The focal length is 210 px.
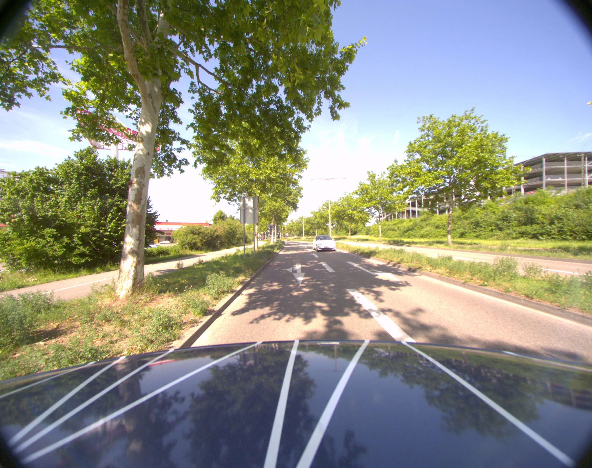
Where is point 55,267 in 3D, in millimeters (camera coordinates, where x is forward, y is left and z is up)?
(9503, 11043, -1396)

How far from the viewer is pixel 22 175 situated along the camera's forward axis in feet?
35.7

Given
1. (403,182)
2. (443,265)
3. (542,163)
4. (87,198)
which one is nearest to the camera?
(443,265)

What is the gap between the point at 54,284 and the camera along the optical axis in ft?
26.6

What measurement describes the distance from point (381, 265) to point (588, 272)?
7154 mm

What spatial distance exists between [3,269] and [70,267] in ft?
5.98

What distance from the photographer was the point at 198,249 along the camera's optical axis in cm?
2165

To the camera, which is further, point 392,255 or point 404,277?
point 392,255

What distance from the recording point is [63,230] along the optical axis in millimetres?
9862

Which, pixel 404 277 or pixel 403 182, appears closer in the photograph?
pixel 404 277

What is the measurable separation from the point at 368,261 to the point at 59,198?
1708 cm

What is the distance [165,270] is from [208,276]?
409cm

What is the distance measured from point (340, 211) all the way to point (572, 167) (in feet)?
208

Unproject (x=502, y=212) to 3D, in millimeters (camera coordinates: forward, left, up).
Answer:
(29400, -29078, 3419)

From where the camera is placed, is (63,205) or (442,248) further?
(442,248)

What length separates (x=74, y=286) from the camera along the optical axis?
7729 millimetres

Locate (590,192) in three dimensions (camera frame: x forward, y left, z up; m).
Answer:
(22.96, -32.37, 4.86)

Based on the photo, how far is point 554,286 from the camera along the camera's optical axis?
4.03 meters

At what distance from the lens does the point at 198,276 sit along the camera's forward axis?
795 cm

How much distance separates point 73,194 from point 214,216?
45.2 m

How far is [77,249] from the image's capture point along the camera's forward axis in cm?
1001

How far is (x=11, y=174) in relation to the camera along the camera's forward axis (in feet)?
34.4

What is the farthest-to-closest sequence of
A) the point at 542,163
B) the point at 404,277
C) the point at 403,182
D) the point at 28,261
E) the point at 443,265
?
1. the point at 542,163
2. the point at 403,182
3. the point at 28,261
4. the point at 404,277
5. the point at 443,265
